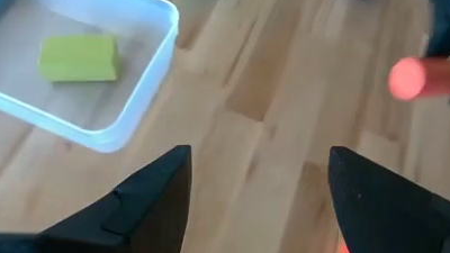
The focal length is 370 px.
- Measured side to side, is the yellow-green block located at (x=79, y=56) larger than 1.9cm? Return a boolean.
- true
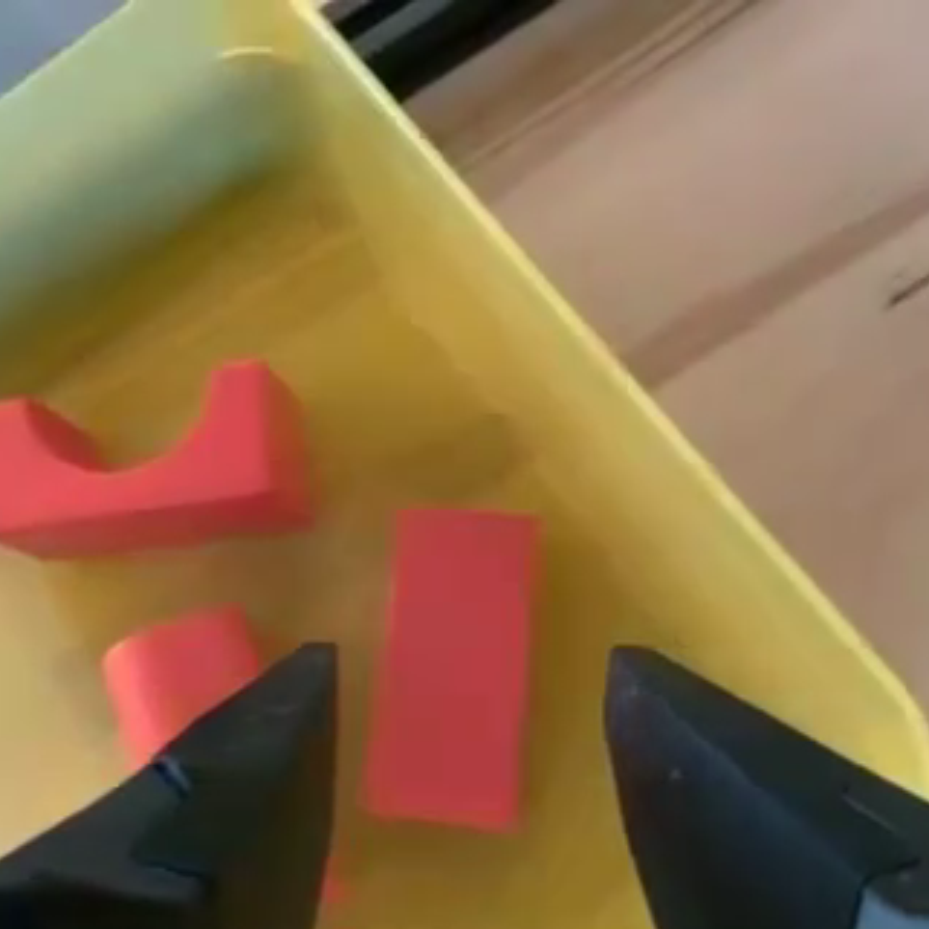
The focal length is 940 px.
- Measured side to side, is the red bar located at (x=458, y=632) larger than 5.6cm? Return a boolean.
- false
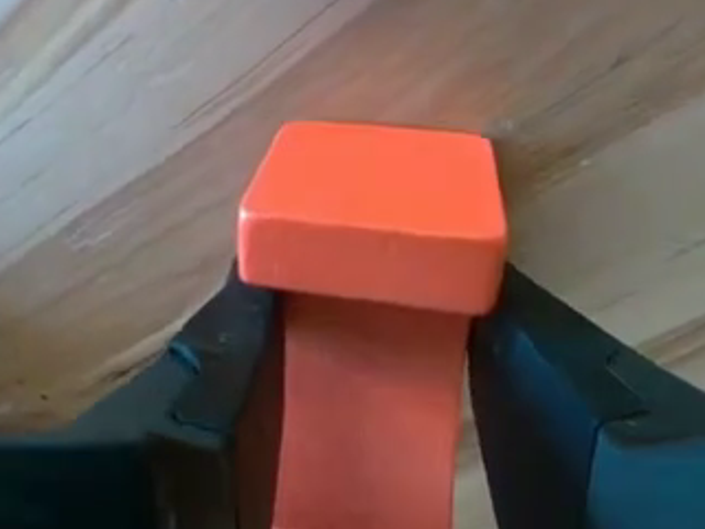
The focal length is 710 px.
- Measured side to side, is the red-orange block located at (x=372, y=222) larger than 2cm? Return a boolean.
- true
